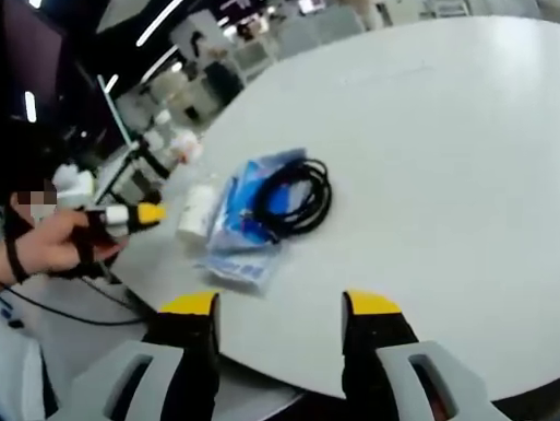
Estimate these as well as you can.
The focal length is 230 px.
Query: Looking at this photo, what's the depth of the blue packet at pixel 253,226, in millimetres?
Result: Around 275 mm.
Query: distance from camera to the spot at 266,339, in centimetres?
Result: 20.3 cm from the camera.
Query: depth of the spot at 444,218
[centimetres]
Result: I'd estimate 18.7 cm.
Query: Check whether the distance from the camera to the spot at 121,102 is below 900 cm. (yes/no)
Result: Yes
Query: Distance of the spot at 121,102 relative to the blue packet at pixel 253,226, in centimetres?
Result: My estimate is 524.1 cm.
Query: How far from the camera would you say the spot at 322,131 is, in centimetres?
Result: That's 38.8 cm.
